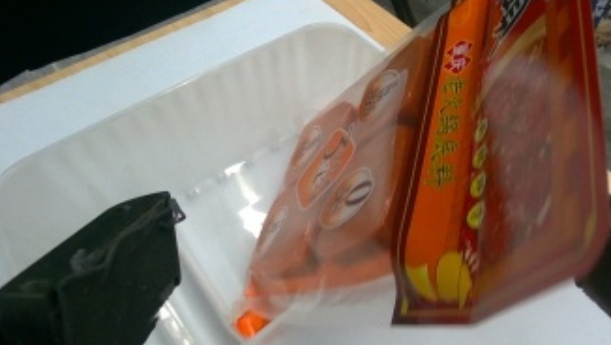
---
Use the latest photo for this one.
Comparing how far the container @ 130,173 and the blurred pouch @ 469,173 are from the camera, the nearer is the blurred pouch.
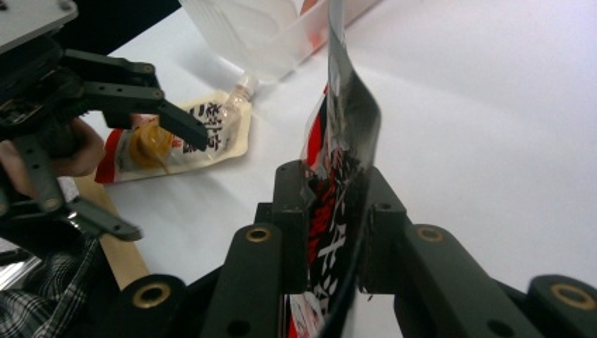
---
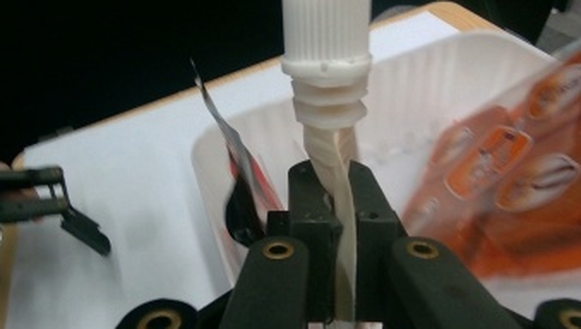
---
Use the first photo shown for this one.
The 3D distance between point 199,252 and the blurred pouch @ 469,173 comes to 212 mm.
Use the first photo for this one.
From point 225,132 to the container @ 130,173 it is 70 mm.
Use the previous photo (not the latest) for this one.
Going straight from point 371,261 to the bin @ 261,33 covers 252 mm.
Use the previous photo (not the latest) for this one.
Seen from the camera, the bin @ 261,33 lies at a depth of 277 mm.
